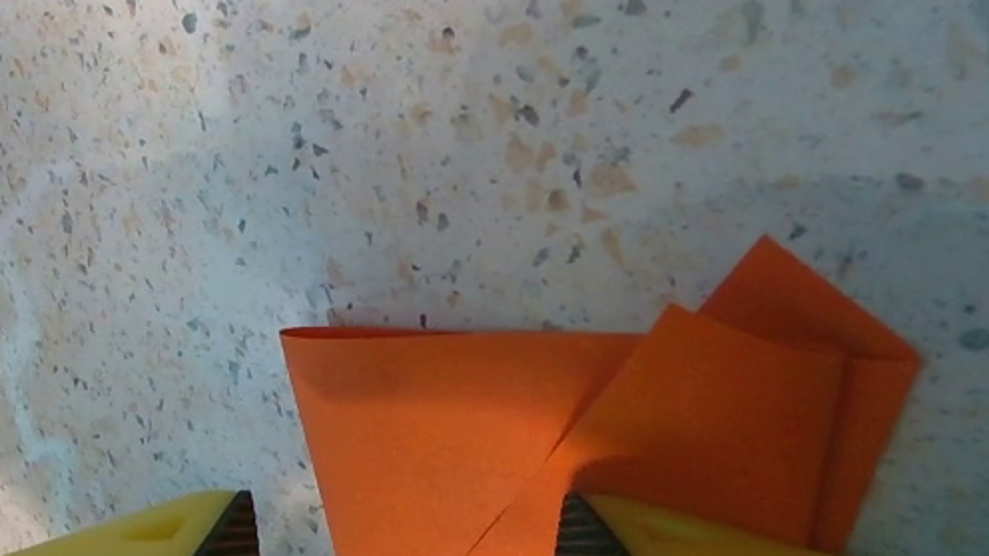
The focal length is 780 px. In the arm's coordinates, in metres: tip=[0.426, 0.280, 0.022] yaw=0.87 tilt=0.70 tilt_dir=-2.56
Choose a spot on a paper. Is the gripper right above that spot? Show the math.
Paper: at (557, 451)
Spot straight below the gripper: (461, 489)
Gap right in the image ≈ 0.014 m
Gap up in the image ≈ 0.010 m
Image right, in the arm's axes = (cos(yaw), sin(yaw)) = (cos(0.87), sin(0.87)) = (0.645, 0.764)
Image up, in the arm's axes = (-sin(yaw), cos(yaw)) = (-0.764, 0.645)
Move = gap right * image right + gap up * image up = 0.014 * (0.645, 0.764) + 0.010 * (-0.764, 0.645) = (0.001, 0.017) m
Goal = tip + move = (0.426, 0.280) + (0.001, 0.017) = (0.427, 0.297) m
Distance to move = sqrt(0.001^2 + 0.017^2) = 0.017 m
Lined up (within 0.02 m)? 0.017 < 0.02, so yes
